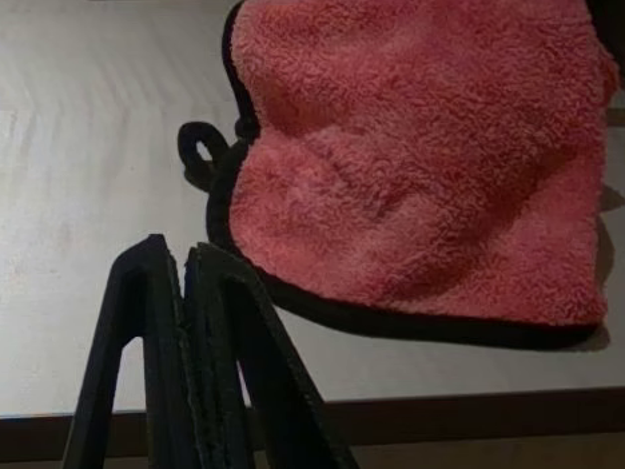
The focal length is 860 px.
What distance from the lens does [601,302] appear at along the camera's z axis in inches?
12.15

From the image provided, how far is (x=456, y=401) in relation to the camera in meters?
0.277

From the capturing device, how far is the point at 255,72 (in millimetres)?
339

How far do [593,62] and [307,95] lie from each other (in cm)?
9.5

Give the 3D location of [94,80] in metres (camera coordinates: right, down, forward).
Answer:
(-0.112, -0.079, 0.434)

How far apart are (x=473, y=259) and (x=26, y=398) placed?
158 millimetres

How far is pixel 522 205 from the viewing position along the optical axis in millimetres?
319

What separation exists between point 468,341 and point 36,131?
0.699 ft

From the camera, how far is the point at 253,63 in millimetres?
339

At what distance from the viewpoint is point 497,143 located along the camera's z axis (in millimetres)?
309

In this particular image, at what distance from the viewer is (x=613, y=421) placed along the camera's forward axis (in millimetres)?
297

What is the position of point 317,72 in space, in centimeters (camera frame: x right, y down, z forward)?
(0.0, -5.8, 32.4)

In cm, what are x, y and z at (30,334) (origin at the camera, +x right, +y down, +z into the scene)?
(-9.2, 3.3, 26.9)

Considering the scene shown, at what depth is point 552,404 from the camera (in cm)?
28.7

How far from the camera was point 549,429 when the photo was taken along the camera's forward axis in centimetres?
29.2

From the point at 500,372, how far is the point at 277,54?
140 mm

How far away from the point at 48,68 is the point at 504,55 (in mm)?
237
